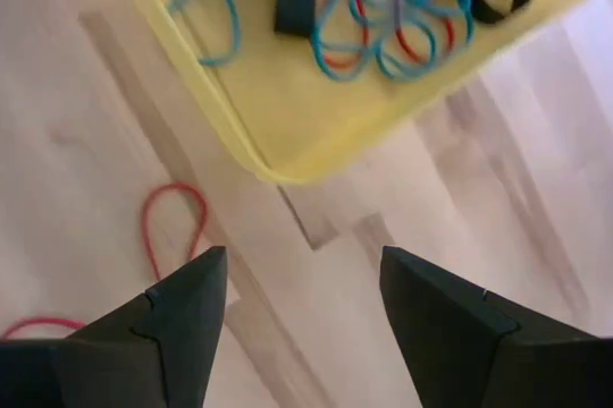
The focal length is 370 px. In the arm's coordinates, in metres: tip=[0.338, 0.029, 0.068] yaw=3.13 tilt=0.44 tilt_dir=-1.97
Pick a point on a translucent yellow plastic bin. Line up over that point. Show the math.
Translucent yellow plastic bin: at (296, 120)
Spot straight below the gripper: (269, 247)
Gap right in the image ≈ 0.013 m
Gap up in the image ≈ 0.066 m
Image right, in the arm's axes = (cos(yaw), sin(yaw)) = (cos(3.13), sin(3.13)) = (-1.000, 0.012)
Image up, in the arm's axes = (-sin(yaw), cos(yaw)) = (-0.012, -1.000)
Move = gap right * image right + gap up * image up = 0.013 * (-1.000, 0.012) + 0.066 * (-0.012, -1.000) = (-0.014, -0.066) m
Target = tip + move = (0.338, 0.029) + (-0.014, -0.066) = (0.324, -0.037) m
Distance to move = sqrt((-0.014)^2 + (-0.066)^2) = 0.067 m
Already lined up (within 0.02 m)? 0.067 >= 0.02, so no
